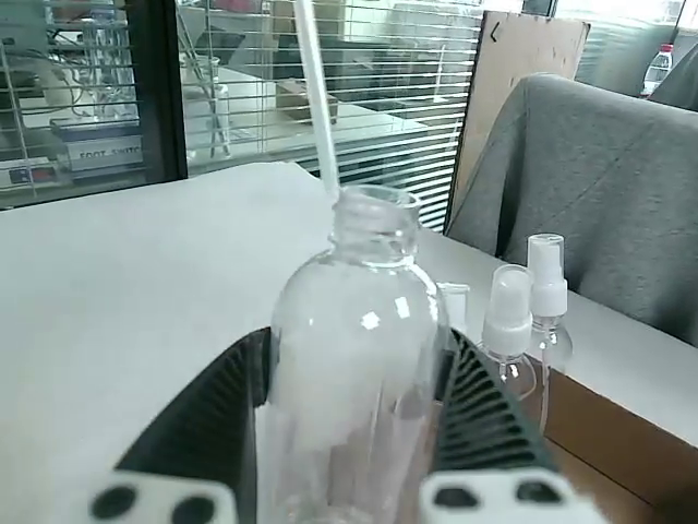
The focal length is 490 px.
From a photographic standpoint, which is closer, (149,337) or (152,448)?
(152,448)

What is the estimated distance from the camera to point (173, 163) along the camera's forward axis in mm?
712

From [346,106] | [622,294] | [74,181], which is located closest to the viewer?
[622,294]

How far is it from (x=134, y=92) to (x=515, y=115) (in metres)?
0.501

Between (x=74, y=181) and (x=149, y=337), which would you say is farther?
(x=74, y=181)

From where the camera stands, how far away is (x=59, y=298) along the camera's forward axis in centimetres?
42.0

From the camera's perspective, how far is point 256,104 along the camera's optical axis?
810 mm

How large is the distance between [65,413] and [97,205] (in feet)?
1.116

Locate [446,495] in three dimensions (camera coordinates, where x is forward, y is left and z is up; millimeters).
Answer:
(75, -13, -35)

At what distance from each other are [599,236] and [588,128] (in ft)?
0.338

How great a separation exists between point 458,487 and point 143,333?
0.367m

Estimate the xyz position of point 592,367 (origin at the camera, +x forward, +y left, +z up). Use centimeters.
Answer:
(41.2, -19.5, -8.8)

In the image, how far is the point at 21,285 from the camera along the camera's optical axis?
17.05 inches

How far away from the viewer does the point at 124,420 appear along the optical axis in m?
0.314

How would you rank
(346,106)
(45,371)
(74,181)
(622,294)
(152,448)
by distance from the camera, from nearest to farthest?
(152,448) < (45,371) < (622,294) < (74,181) < (346,106)

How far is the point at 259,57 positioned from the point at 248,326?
54.0 centimetres

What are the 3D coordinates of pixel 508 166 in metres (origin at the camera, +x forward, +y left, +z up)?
(0.529, -0.160, 0.103)

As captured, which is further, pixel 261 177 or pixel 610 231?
pixel 261 177

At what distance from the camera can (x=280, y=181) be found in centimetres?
71.3

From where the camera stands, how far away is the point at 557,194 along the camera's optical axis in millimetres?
494

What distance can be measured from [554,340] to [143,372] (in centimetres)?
27.8

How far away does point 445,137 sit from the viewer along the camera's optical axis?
1184 millimetres

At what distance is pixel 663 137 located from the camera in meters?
0.409
